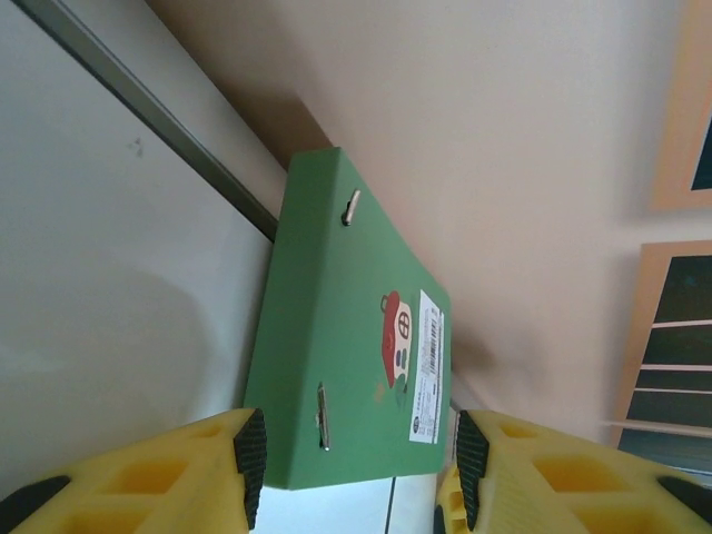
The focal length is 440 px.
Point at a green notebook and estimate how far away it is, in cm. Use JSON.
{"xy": [354, 327], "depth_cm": 12.6}
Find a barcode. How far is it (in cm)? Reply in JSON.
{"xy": [434, 323], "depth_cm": 20.6}
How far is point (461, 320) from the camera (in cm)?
25.7
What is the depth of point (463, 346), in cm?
29.7
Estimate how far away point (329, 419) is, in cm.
11.2
